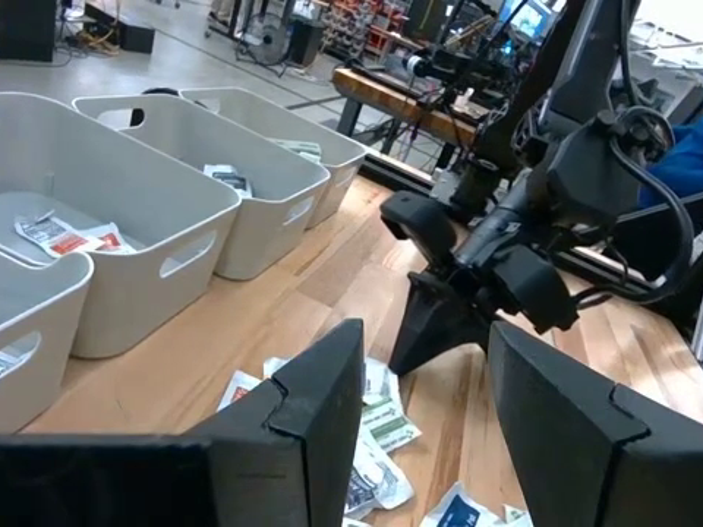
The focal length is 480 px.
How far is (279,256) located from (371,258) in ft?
0.39

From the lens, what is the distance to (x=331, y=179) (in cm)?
49.1

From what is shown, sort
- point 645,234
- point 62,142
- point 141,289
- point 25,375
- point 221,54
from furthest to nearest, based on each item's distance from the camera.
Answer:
point 221,54 > point 645,234 > point 62,142 > point 141,289 > point 25,375

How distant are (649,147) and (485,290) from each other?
15.7 cm

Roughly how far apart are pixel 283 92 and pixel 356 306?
3795mm

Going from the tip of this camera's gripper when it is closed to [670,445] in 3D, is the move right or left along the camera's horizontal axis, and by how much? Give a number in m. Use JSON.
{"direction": "right", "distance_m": 0.020}

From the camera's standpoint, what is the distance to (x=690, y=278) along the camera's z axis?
2.283ft

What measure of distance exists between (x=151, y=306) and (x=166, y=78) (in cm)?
361.8

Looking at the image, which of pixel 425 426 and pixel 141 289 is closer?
pixel 141 289

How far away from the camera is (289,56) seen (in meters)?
4.23

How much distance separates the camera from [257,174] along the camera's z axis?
19.70 inches

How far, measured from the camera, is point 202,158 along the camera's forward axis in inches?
20.45

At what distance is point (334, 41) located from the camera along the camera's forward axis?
12.585 feet

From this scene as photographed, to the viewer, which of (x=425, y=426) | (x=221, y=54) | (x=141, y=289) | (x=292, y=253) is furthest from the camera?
(x=221, y=54)

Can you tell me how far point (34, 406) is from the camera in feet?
0.80

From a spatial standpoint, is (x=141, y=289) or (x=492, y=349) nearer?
(x=492, y=349)

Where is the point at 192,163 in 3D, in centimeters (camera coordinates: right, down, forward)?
(-17.0, -10.8, 52.6)

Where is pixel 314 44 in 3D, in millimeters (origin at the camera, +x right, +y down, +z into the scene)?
(-312, -1879, 4106)

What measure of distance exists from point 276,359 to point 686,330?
683 millimetres

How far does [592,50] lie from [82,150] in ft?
1.44

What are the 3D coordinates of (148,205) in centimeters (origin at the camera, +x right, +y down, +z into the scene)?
(-16.1, -4.6, 39.2)

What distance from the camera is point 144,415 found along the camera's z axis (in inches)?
10.74

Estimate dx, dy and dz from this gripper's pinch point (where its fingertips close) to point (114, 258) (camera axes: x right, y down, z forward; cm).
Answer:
(-14.0, -2.3, 14.5)

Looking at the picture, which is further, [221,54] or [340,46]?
[221,54]

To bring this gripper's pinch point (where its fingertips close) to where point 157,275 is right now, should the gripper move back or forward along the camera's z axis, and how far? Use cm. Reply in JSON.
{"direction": "forward", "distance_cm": 18.2}

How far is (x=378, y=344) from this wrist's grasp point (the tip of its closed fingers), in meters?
0.30

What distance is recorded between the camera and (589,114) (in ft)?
1.32
